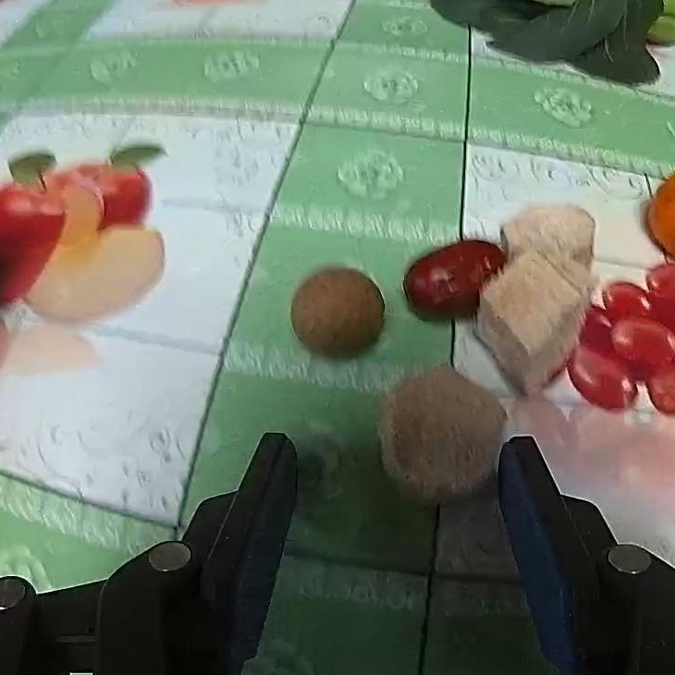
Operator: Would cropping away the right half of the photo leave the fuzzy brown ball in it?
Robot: no
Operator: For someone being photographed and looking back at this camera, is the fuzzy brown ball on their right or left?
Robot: left
